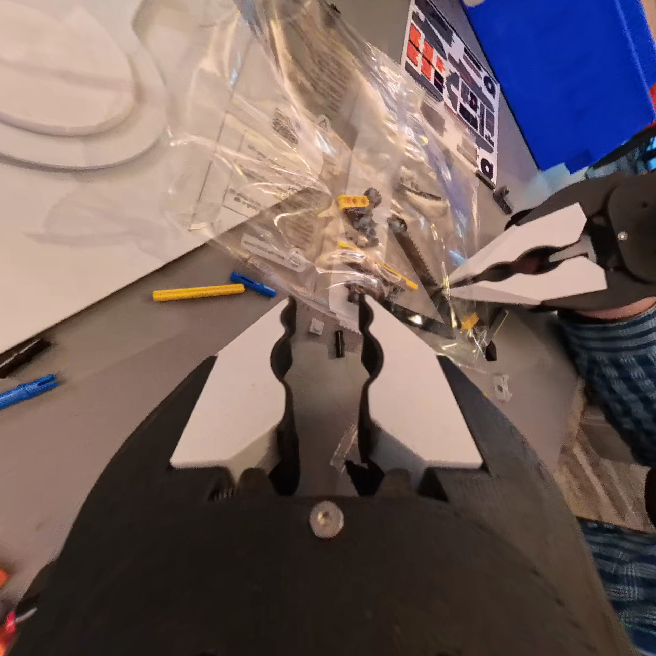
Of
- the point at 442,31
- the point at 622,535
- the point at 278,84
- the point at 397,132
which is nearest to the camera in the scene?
the point at 278,84

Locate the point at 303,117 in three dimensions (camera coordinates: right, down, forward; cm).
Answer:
(-1.6, -13.4, 17.5)

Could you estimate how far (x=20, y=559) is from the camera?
0.299ft

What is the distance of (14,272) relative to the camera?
98 millimetres

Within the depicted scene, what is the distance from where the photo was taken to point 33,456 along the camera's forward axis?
3.78 inches

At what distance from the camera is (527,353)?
28.6 centimetres

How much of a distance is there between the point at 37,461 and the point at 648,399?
0.486m

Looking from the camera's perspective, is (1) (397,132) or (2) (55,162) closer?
(2) (55,162)

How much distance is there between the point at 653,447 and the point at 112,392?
0.529 metres

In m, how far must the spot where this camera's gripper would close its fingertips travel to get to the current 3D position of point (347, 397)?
0.060

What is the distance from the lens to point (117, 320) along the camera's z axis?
11.3cm

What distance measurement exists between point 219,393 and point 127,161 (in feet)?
0.378

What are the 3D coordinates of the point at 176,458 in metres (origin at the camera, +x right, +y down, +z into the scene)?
(-0.034, 0.030, 0.063)

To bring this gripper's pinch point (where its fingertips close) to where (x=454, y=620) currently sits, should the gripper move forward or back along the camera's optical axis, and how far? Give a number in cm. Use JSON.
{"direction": "back", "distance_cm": 11.3}

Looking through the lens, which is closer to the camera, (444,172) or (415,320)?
(415,320)

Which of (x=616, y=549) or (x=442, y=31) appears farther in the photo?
(x=442, y=31)

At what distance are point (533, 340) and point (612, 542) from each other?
184 mm

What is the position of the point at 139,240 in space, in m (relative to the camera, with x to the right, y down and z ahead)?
(-0.082, -0.038, 0.119)

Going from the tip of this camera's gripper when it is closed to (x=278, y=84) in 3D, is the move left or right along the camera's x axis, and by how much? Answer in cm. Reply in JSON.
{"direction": "left", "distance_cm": 3.0}

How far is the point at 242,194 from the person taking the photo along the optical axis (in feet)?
0.480

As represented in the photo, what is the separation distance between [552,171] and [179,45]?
0.482 meters

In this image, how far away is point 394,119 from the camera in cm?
22.5

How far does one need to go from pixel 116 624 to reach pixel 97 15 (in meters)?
0.204

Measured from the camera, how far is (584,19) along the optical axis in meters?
0.268

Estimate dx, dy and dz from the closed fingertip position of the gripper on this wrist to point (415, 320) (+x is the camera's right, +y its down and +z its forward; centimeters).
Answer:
(6.5, 1.0, 5.2)

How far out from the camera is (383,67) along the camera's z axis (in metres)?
0.228

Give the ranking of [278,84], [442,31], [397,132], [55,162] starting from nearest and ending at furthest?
1. [55,162]
2. [278,84]
3. [397,132]
4. [442,31]
